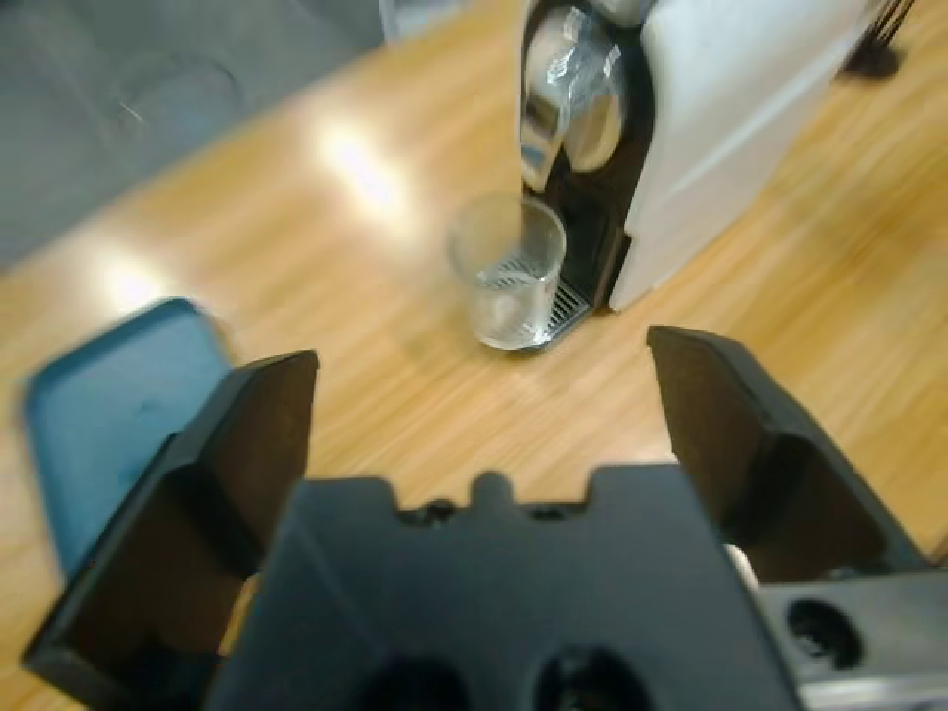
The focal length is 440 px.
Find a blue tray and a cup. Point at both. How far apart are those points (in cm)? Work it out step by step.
Blue tray: at (99, 408), depth ≈ 35.7 cm
Cup: at (505, 237), depth ≈ 31.8 cm
Offset in the image plane ≈ 35.4 cm
Depth offset = 35.7 - 31.8 = 3.9 cm
Distance = √(offset in the image plane² + depth offset²) = √(35.4² + 3.9²) = 35.6 cm
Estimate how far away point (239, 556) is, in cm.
8.4
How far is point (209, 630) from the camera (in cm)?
7.5
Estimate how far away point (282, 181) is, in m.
0.439
